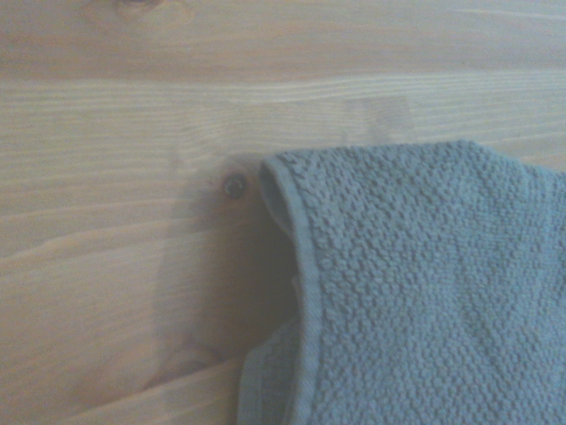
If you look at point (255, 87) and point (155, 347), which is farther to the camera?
point (255, 87)

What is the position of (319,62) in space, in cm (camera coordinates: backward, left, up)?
(-24.0, -1.8, 7.0)

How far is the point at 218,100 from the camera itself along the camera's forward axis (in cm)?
21.0

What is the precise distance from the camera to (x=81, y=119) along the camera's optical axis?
181 mm

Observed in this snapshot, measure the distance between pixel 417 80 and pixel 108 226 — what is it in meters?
0.173

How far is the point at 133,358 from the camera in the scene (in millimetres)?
176

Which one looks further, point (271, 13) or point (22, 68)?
point (271, 13)

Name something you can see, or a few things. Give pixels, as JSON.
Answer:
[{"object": "towel", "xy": [424, 292]}]

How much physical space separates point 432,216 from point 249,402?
0.101 m

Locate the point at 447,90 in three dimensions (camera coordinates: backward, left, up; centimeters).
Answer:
(-28.2, -8.7, 6.7)

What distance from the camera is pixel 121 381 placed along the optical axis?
0.568 feet

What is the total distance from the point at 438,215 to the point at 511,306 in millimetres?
59

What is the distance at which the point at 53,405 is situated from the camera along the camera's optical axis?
162mm

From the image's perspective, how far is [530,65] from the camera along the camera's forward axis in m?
0.326

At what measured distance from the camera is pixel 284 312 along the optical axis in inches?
8.21

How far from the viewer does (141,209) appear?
18.6 cm

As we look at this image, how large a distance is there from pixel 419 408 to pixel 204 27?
0.167 m
